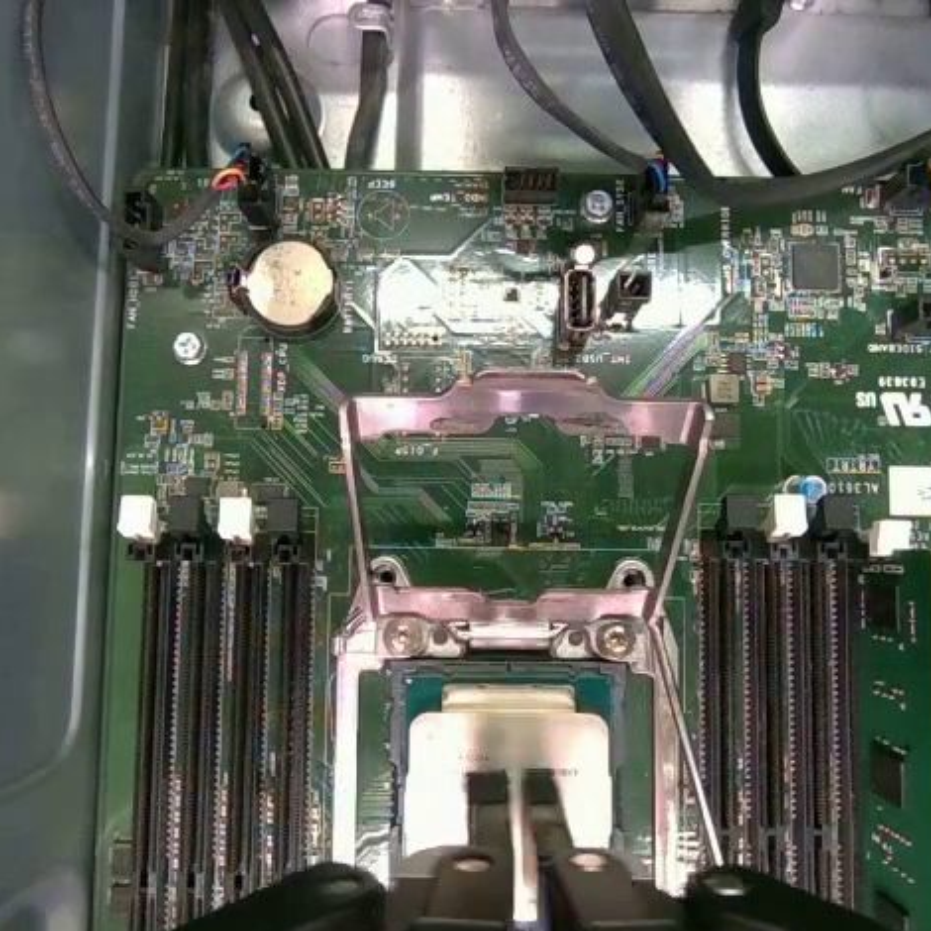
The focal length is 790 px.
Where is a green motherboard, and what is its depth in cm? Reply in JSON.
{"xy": [880, 622], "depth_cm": 16.1}
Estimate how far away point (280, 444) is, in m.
0.180
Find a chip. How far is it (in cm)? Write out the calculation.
Position in the image: (815, 258)
Edge pixels: (791, 266), (840, 266)
Size in the image = 840 - 791 = 49 px
Actual size ~ 1.2 cm
Depth = focal length * actual size / size in the image = 790 * 1.2 / 49 = 19.3 cm
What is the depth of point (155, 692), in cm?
17.2
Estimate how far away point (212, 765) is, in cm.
17.1
